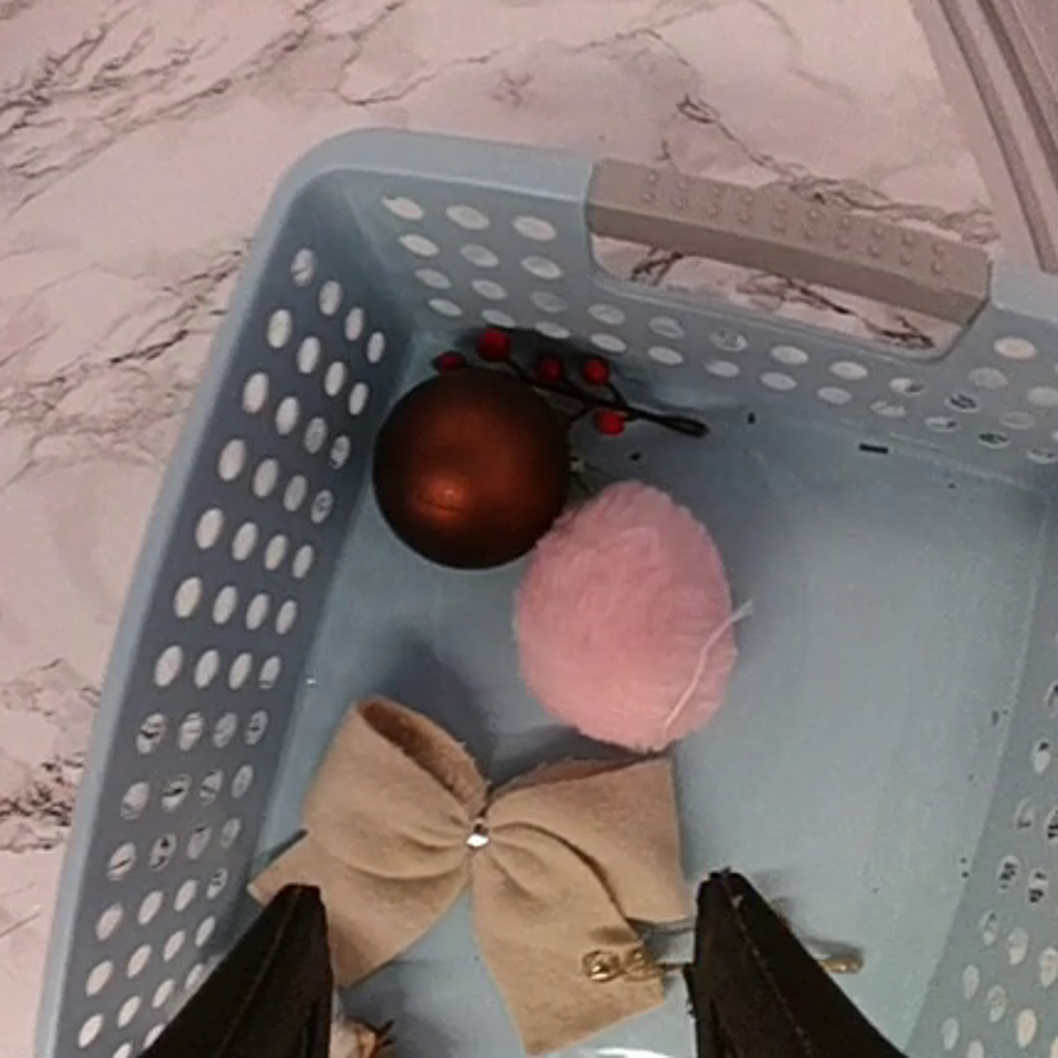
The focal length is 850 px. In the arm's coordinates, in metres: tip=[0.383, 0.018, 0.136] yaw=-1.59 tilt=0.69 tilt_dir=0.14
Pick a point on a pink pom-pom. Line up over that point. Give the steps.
Pink pom-pom: at (627, 617)
Spot straight below the gripper: (564, 808)
Offset right in the image ≈ 0.015 m
Offset up in the image ≈ 0.044 m
Image right, in the arm's axes = (cos(yaw), sin(yaw)) = (cos(-1.59), sin(-1.59)) = (-0.019, -1.000)
Image up, in the arm's axes = (-sin(yaw), cos(yaw)) = (1.000, -0.019)
Move = offset right × image right + offset up × image up = 0.015 × (-0.019, -1.000) + 0.044 × (1.000, -0.019) = (0.044, -0.016) m
New position = tip + move = (0.383, 0.018) + (0.044, -0.016) = (0.427, 0.002) m
Distance to move = √(0.044² + (-0.016)²) = 0.047 m
Already lined up (within 0.02 m)? 0.047 ≥ 0.02, so no
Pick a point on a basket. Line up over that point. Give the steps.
Basket: at (982, 538)
Spot straight below the gripper: (564, 808)
Offset right in the image ≈ 0.117 m
Offset up in the image ≈ 0.063 m
Image right, in the arm's axes = (cos(yaw), sin(yaw)) = (cos(-1.59), sin(-1.59)) = (-0.019, -1.000)
Image up, in the arm's axes = (-sin(yaw), cos(yaw)) = (1.000, -0.019)
Move = offset right × image right + offset up × image up = 0.117 × (-0.019, -1.000) + 0.063 × (1.000, -0.019) = (0.061, -0.118) m
New position = tip + move = (0.383, 0.018) + (0.061, -0.118) = (0.444, -0.100) m
Distance to move = √(0.061² + (-0.118)²) = 0.133 m
Already lined up (within 0.02 m)? 0.133 ≥ 0.02, so no
